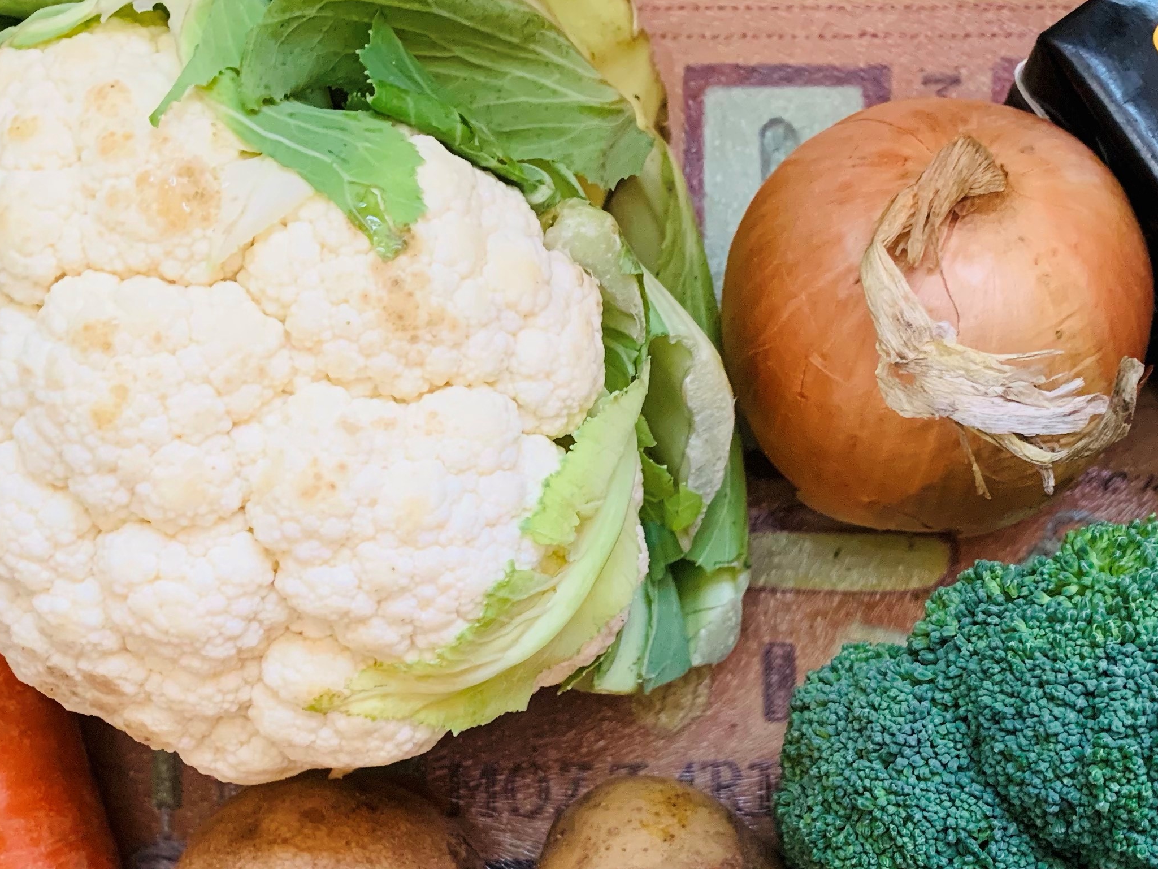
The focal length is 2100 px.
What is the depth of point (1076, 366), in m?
0.389
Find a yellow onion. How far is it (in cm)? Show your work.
Location: (937, 318)
Endpoints: (814, 509), (1060, 130)
Size in pixels = √((1060 - 814)² + (509 - 130)²) = 452 px
Actual size ≈ 8.4 cm
Depth = focal length × actual size / size in pixels = 2100 × 8.4 / 452 = 39.0 cm
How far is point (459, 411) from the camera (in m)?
0.349
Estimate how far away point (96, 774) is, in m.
0.447
